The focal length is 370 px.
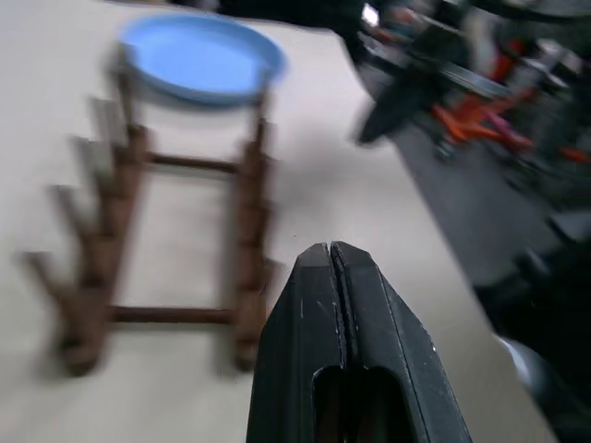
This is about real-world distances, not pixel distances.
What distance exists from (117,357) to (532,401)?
0.876ft

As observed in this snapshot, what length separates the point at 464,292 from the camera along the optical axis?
11.77 inches

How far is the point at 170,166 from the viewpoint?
0.32 metres

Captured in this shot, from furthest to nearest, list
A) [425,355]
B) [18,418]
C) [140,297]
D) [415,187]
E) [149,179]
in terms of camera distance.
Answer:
[415,187] > [149,179] > [140,297] > [18,418] > [425,355]

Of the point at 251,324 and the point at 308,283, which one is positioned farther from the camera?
the point at 251,324

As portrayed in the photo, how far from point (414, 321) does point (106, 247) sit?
0.707 feet

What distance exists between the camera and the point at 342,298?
71 mm

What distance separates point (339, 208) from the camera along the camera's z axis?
0.33 m

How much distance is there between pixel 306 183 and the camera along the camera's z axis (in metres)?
0.34

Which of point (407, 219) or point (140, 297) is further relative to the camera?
point (407, 219)

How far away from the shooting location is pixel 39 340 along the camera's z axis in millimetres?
198

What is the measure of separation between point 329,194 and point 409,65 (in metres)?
0.13

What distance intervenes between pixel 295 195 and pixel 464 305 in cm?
16.7

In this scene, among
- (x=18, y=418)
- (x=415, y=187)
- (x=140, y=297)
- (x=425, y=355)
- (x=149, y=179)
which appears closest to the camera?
(x=425, y=355)

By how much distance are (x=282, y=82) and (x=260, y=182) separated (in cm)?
22.6

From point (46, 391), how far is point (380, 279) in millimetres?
194

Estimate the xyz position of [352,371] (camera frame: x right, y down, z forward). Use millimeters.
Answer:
(9, 25, 61)

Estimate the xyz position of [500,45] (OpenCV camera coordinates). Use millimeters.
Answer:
(140, -123, 247)

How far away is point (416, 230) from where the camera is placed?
0.34 m

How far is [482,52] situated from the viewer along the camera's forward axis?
0.795ft

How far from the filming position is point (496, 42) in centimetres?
24.4

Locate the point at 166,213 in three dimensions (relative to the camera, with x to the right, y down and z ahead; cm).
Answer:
(-9.9, -0.9, 28.1)

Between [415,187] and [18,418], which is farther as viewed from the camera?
[415,187]
